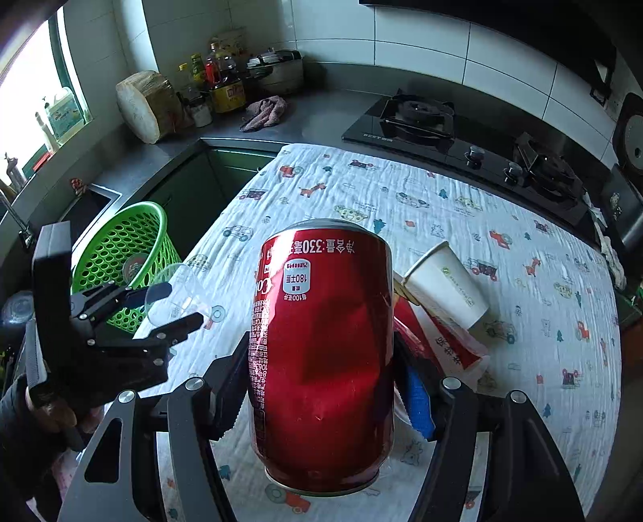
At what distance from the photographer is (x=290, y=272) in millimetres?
90

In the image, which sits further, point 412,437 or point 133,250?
point 133,250

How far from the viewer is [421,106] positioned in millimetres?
549

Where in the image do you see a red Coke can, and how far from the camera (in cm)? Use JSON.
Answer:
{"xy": [322, 353], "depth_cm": 8.0}

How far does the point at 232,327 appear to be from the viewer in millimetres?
266

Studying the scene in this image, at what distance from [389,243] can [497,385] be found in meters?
0.226

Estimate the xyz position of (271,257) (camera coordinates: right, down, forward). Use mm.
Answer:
(-20, -6, 97)

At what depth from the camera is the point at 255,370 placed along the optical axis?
86mm

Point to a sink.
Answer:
[87,209]

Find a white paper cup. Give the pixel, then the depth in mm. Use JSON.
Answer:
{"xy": [446, 285], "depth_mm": 213}

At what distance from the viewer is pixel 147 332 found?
261mm

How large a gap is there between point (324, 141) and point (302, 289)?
52.7 cm

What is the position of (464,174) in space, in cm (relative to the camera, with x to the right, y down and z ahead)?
(30.4, -21.1, 43.0)

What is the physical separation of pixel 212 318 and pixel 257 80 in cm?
83.9

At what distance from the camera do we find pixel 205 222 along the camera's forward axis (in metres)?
0.786

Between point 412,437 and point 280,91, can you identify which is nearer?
point 412,437

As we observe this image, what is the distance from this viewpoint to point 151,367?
0.131 meters

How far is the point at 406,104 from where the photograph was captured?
537 mm

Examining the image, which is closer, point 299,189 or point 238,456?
point 238,456

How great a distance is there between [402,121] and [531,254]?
1.556ft
